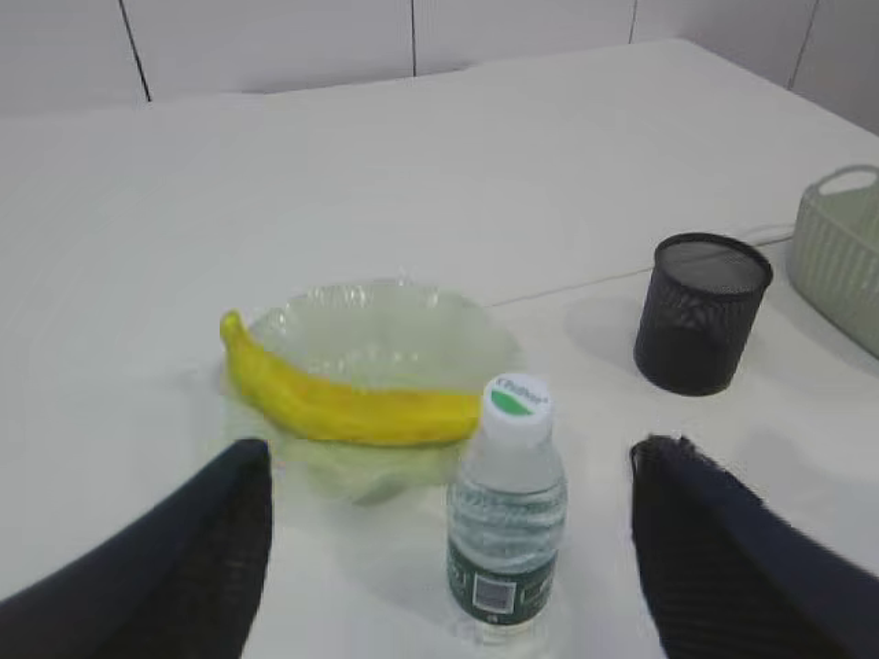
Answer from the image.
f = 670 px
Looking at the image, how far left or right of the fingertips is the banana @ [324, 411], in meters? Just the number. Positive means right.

-0.086

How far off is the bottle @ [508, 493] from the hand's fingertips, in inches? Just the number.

7.7

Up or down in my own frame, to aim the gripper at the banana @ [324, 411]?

down

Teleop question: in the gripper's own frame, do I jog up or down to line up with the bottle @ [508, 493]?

down

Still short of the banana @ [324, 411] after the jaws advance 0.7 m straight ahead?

No.

